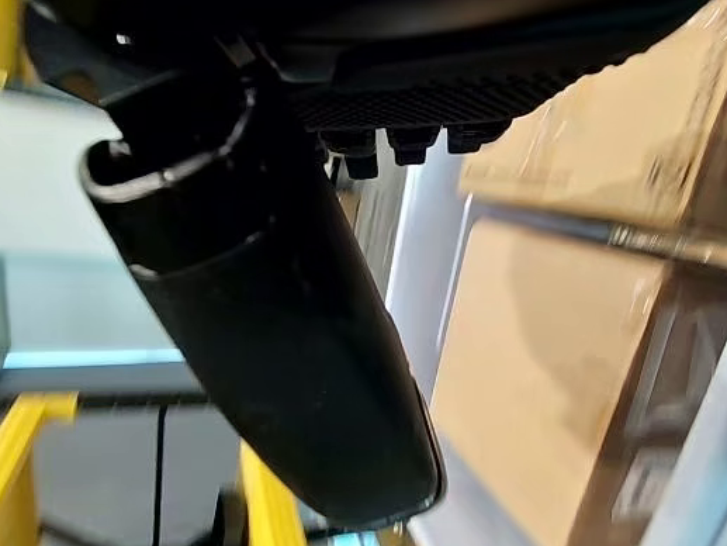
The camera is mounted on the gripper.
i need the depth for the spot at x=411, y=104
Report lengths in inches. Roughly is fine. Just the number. 3
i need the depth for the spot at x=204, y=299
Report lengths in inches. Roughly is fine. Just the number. 2
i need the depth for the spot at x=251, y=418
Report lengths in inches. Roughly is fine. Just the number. 3
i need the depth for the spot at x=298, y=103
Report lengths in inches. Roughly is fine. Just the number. 3
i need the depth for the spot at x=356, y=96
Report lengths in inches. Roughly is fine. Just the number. 3
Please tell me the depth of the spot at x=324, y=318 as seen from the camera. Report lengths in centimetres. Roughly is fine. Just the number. 6
